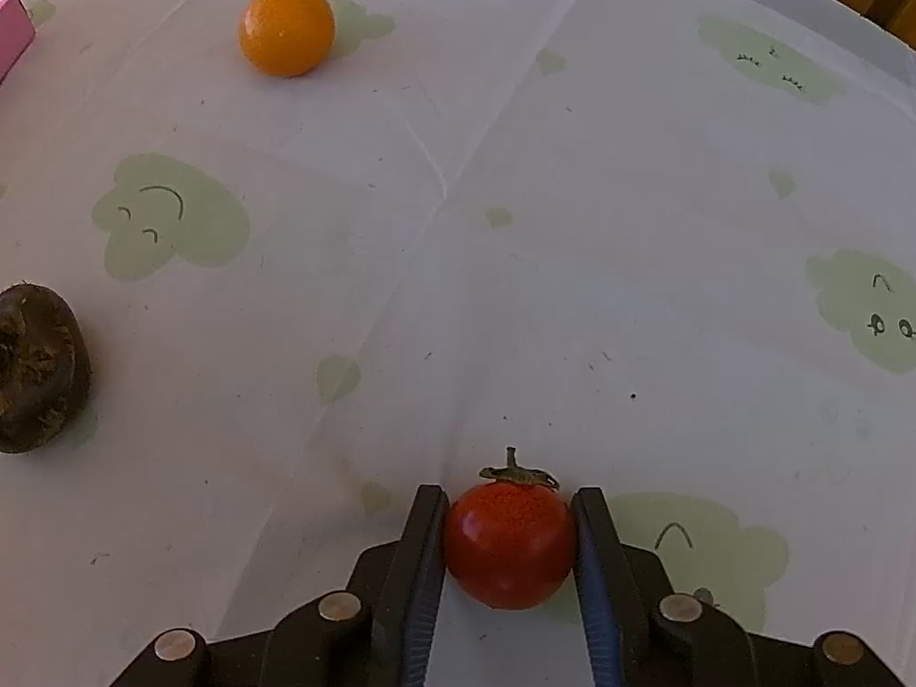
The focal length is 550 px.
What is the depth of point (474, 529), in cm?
10.4
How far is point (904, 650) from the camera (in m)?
0.116
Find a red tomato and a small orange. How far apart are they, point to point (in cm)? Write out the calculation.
Red tomato: at (507, 533), depth ≈ 10.3 cm
Small orange: at (284, 29), depth ≈ 14.5 cm
Difference across the image ≈ 15.9 cm
Depth difference = 14.5 − 10.3 = 4.2 cm
Total distance = √(difference across the image² + depth difference²) = √(15.9² + 4.2²) = 16.4 cm
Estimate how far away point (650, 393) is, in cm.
13.7
